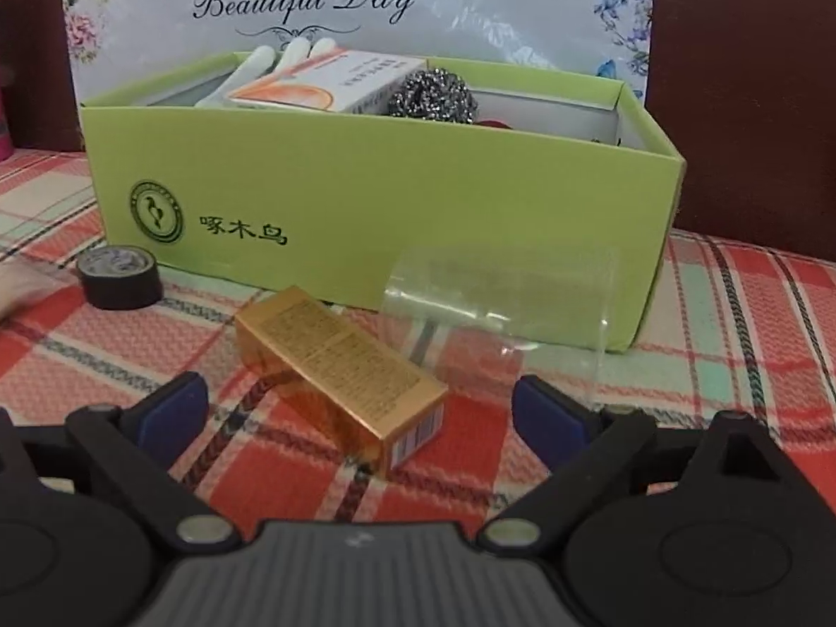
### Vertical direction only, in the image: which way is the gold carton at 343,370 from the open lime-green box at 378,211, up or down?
down

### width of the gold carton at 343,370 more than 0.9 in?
yes

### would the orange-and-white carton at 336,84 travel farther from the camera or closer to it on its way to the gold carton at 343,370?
closer

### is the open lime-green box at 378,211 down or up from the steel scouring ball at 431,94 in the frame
down

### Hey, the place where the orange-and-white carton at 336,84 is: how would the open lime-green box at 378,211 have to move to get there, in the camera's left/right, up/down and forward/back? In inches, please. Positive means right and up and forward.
-0.7, 2.7, 1.8

